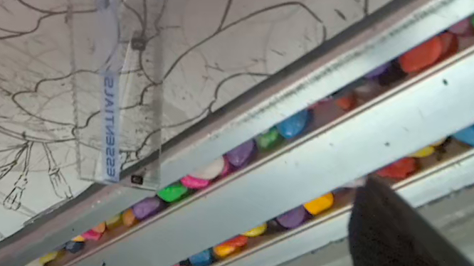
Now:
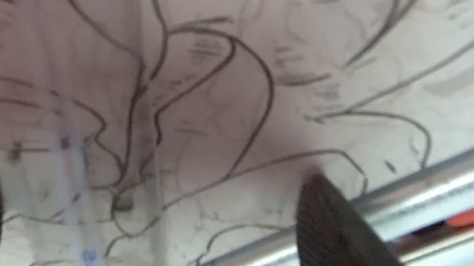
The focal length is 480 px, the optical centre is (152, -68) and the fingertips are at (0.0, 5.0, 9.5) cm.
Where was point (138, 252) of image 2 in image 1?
[163, 97]
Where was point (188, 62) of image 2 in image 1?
out of view
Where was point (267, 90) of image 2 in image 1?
out of view
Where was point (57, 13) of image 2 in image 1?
out of view
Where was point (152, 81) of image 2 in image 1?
out of view
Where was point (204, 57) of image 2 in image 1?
out of view
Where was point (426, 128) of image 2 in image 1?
out of view
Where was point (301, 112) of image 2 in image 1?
out of view
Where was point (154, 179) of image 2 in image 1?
[166, 33]
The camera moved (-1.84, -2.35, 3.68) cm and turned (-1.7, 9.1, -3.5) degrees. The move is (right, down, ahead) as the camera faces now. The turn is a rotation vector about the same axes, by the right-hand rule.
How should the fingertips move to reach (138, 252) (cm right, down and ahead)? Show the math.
In image 1: (163, 97)
Lens distortion: small
Corrected for the turn = (163, 97) rotated by (1.7, -9.1, 3.5) degrees = (77, 81)
Shift in y = 81 - 252 = -171 px
Pixels from centre = 81 - (-68) = 149 px
Depth = (focal length * move down - pixels from centre * move ahead) / shift = (480 * (-2.35) - 149 * 3.68) / (-171) = (-1128 - 548.32) / (-171) = -1676.32 / (-171) = 9.8 cm
Right of the camera: about -0.3 cm
Down from the camera: about 6.1 cm
Offset = (right, down, depth) - fingertips = (-0.3, 6.1, 9.8) - (0.0, 5.0, 9.5) = (-0.3, 1.1, 0.3) cm
Between the fingers? maybe
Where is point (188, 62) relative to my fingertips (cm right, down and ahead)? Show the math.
In image 1: out of view, so can't triangulate
Estimated depth: about 8.0 cm
Right of the camera: about 0.6 cm
Down from the camera: about 2.0 cm
Offset = (right, down, depth) - fingertips = (0.6, 2.0, 8.0) - (0.0, 5.0, 9.5) = (0.6, -3.0, -1.5) cm
Between the fingers? no
